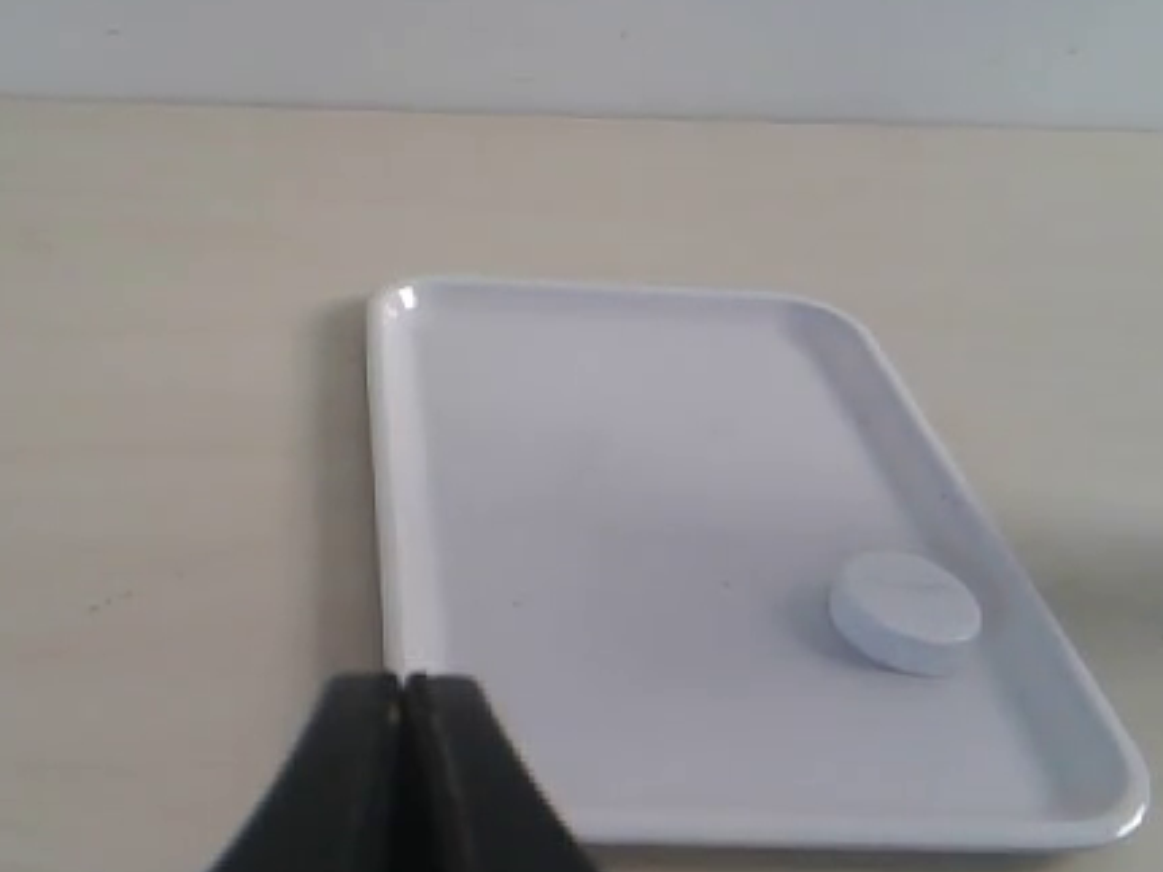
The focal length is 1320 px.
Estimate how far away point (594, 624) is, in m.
0.370
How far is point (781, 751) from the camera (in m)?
0.339
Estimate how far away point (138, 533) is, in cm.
38.5
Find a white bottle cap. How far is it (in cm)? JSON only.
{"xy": [905, 614], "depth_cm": 36.9}
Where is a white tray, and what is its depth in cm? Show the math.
Location: (630, 481)
Opposite edges: (382, 559), (1021, 571)
Span in the image = sqrt((1021 - 382)^2 + (571 - 559)^2) = 639 px
True span ≈ 19.2 cm
Depth = focal length * true span / span in the image = 1320 * 19.2 / 639 = 39.7 cm
